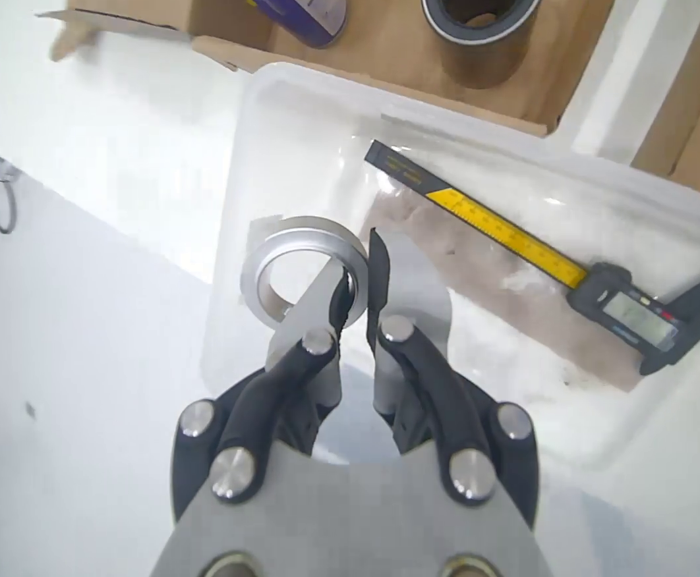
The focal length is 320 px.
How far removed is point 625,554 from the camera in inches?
9.46

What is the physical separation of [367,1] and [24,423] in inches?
58.56

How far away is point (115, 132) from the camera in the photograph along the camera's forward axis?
0.311 m

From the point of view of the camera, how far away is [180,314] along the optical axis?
481mm

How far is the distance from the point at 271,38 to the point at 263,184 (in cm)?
13.9

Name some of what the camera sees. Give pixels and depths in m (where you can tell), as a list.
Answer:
- black cylindrical sleeve (482, 2): 0.143 m
- cardboard box (385, 14): 0.187 m
- clear plastic bin (231, 201)
- silver metal ring (307, 237)
- digital caliper (530, 251): 0.193 m

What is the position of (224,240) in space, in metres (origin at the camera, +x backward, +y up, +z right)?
(-0.175, 0.027, -0.070)

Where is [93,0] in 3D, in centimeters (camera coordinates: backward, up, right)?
(-24.4, 25.8, -23.3)

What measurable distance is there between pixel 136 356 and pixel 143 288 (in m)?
0.177

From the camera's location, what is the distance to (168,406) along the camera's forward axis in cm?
61.3

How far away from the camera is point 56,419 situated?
87.2 cm

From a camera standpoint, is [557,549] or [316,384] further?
[557,549]

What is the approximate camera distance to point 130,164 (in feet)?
1.035

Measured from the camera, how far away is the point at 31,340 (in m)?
0.803

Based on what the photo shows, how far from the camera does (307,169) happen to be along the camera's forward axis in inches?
9.56

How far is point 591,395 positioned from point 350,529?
233 mm

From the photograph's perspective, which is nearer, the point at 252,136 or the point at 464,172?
the point at 252,136

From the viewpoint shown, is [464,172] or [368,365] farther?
[368,365]
